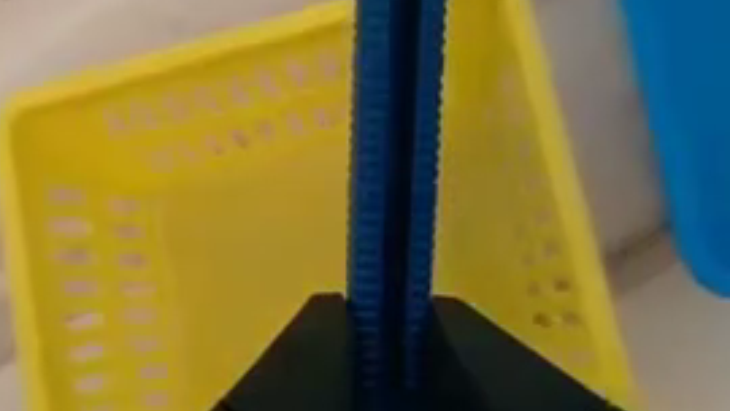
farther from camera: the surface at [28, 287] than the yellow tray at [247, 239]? no
